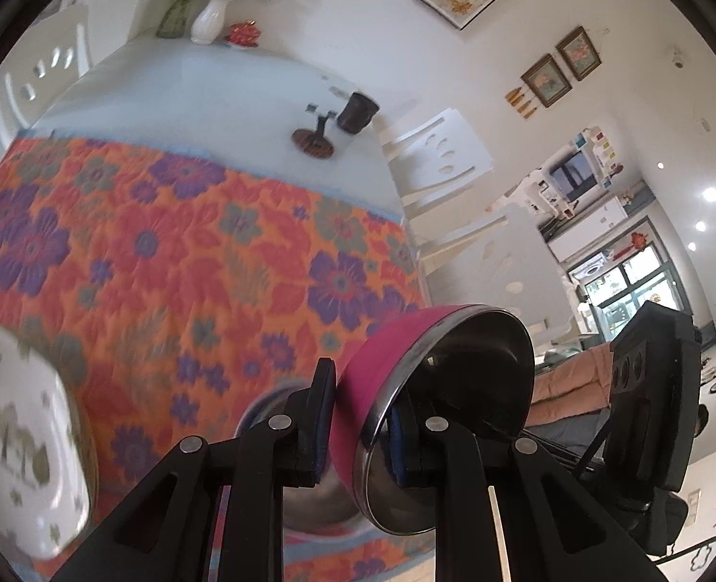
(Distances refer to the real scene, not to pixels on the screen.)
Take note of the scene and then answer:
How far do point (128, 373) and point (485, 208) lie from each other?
1.84 meters

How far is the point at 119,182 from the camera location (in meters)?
0.26

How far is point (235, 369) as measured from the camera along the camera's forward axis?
266 mm

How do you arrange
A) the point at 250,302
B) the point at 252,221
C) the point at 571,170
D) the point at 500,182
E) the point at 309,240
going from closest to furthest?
1. the point at 250,302
2. the point at 252,221
3. the point at 309,240
4. the point at 500,182
5. the point at 571,170

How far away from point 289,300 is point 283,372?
8.8cm

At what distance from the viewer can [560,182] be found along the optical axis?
11.126 ft

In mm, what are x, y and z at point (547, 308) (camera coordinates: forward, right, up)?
(562, 427, -40)

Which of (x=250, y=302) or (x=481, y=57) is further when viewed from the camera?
(x=481, y=57)

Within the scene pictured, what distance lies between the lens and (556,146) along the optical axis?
1201 mm

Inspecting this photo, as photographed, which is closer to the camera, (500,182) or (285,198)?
(285,198)

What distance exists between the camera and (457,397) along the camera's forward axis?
0.16 m

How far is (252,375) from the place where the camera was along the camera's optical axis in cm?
27.3

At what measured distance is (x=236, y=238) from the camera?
0.33 meters

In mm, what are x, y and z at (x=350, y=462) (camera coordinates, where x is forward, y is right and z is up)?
(88, -3, -59)

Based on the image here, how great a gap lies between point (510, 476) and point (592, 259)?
6.38 metres

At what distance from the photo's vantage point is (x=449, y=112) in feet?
2.83

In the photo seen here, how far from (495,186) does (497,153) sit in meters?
0.25

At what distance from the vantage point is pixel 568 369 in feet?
4.44

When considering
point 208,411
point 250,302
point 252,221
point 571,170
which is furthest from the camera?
point 571,170

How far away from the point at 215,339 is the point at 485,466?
269 mm

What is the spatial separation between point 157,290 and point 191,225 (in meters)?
0.10

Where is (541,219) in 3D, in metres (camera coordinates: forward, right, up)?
(4.058, 3.032, 1.184)
